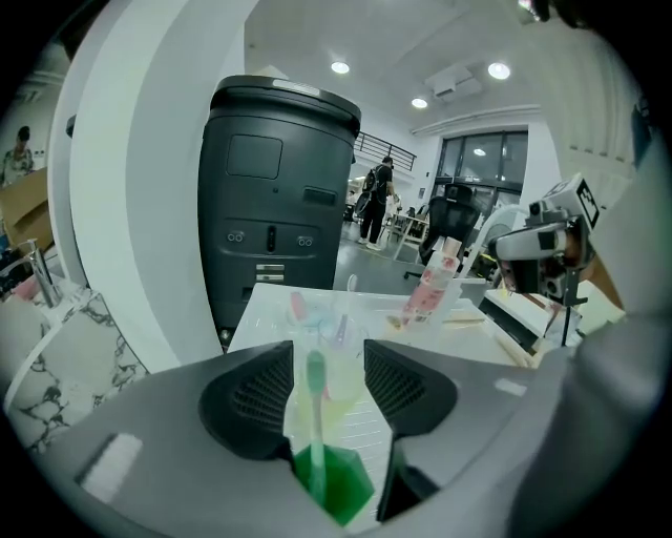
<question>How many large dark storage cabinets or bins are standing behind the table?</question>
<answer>Just one</answer>
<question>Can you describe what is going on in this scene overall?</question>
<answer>A gripper with two black ridged jaws is positioned over a white table holding a green toothbrush, a clear cup and a bottle with pink contents. Behind the table are a large dark cabinet-like unit and a bright indoor workspace with an office chair and a person wearing a backpack. Part of a marble-patterned counter with a faucet shows on the left.</answer>
<question>How far away from the viewer does the bottle at pixel (428, 292) sit? No need to be exact. Write numbers in words.</question>
<answer>thirty centimetres</answer>
<question>Camera-wise, the surface at (327, 224) or the surface at (296, 188), which is closer?</question>
<answer>the surface at (296, 188)</answer>
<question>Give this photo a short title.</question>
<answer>Gripper at a Toothbrush Table</answer>
<question>How far do you reckon the bottle at pixel (428, 292) is from the surface at (420, 317)? No need to be exact. Write numbers in words.</question>
<answer>seven centimetres</answer>
